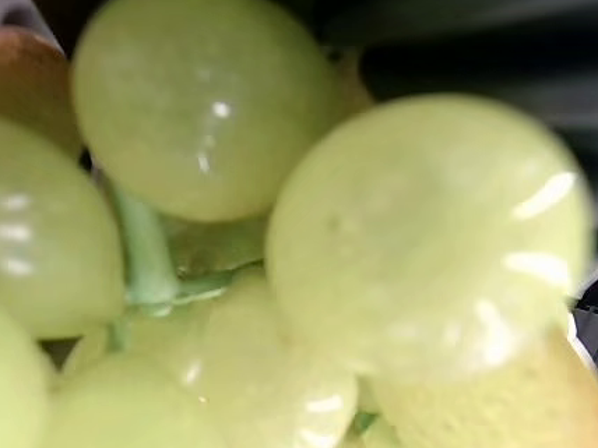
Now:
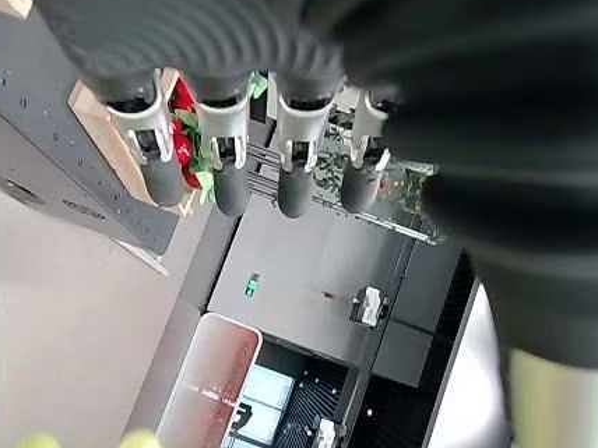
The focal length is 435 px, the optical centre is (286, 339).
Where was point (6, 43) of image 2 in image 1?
out of view
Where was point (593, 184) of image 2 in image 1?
on the gripper
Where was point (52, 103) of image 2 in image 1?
out of view
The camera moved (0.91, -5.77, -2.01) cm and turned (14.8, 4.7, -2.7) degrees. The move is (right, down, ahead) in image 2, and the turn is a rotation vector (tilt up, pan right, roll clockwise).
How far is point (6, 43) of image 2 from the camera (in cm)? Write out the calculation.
Match in image 1: out of view, so can't triangulate
Estimated depth ≈ 52.7 cm
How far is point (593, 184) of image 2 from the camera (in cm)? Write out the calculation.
Match in image 1: it moves with the camera, so can't triangulate
Estimated depth ≈ 6.2 cm
